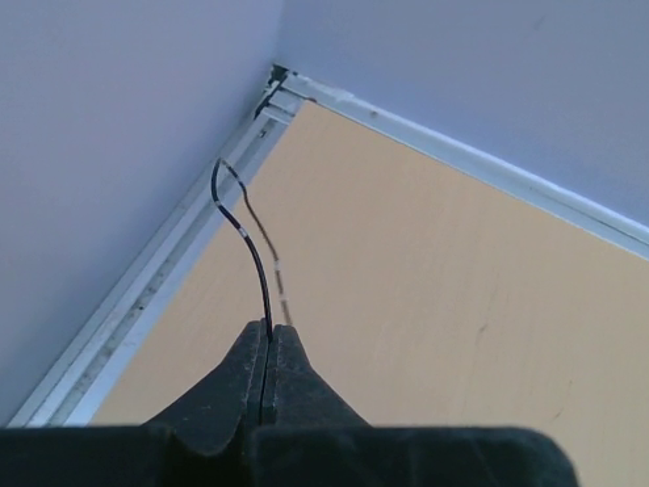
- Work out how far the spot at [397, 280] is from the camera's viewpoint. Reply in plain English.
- The spot at [397, 280] sits about 16.1 in away.
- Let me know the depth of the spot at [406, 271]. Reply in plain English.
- Around 16.4 in.
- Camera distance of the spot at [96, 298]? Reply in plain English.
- Around 13.9 in.
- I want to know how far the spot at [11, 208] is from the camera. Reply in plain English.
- Close to 9.2 in.
